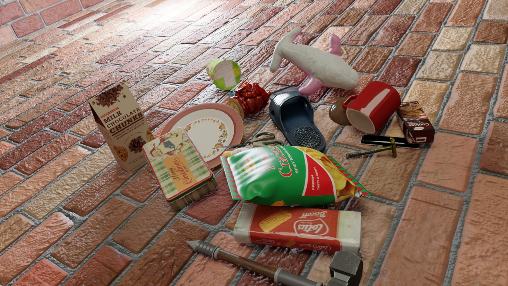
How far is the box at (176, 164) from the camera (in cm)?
84.0
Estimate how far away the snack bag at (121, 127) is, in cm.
90.0
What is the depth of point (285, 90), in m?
1.050
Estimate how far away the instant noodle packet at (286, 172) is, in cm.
71.7
